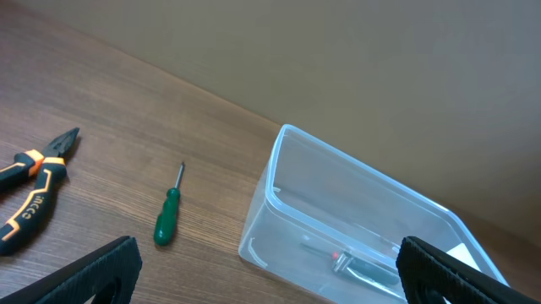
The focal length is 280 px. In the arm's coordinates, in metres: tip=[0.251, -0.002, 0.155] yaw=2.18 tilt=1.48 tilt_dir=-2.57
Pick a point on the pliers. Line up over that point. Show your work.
Pliers: at (35, 163)
Where the gripper would land: below the picture
Offset right in the picture ≈ -0.169 m
Offset up in the picture ≈ 0.146 m
Picture right, in the arm's axes = (cos(yaw), sin(yaw)) = (cos(2.18), sin(2.18)) = (-0.572, 0.820)
Picture up, in the arm's axes = (-sin(yaw), cos(yaw)) = (-0.820, -0.572)
Move = offset right · picture right + offset up · picture up = -0.169 · (-0.572, 0.820) + 0.146 · (-0.820, -0.572) = (-0.023, -0.222) m
Goal = tip + move = (0.251, -0.002) + (-0.023, -0.222) = (0.228, -0.224) m
Distance to move = √((-0.023)² + (-0.222)²) = 0.223 m
Lined up already (within 0.02 m)? 0.223 ≥ 0.02, so no
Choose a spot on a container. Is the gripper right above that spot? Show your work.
Container: at (333, 216)
Where the gripper would land: below the picture
Offset right in the picture ≈ 0.195 m
Offset up in the picture ≈ 0.257 m
Picture right, in the arm's axes = (cos(yaw), sin(yaw)) = (cos(2.18), sin(2.18)) = (-0.572, 0.820)
Picture up, in the arm's axes = (-sin(yaw), cos(yaw)) = (-0.820, -0.572)
Move = offset right · picture right + offset up · picture up = 0.195 · (-0.572, 0.820) + 0.257 · (-0.820, -0.572) = (-0.322, 0.013) m
Goal = tip + move = (0.251, -0.002) + (-0.322, 0.013) = (-0.071, 0.011) m
Distance to move = √((-0.322)² + 0.013²) = 0.322 m
Lined up (within 0.02 m)? 0.322 ≥ 0.02, so no
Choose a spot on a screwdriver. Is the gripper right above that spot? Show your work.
Screwdriver: at (166, 223)
Where the gripper would land: below the picture
Offset right in the picture ≈ -0.037 m
Offset up in the picture ≈ 0.129 m
Picture right, in the arm's axes = (cos(yaw), sin(yaw)) = (cos(2.18), sin(2.18)) = (-0.572, 0.820)
Picture up, in the arm's axes = (-sin(yaw), cos(yaw)) = (-0.820, -0.572)
Move = offset right · picture right + offset up · picture up = -0.037 · (-0.572, 0.820) + 0.129 · (-0.820, -0.572) = (-0.085, -0.104) m
Goal = tip + move = (0.251, -0.002) + (-0.085, -0.104) = (0.166, -0.106) m
Distance to move = √((-0.085)² + (-0.104)²) = 0.134 m
Lined up (within 0.02 m)? 0.134 ≥ 0.02, so no
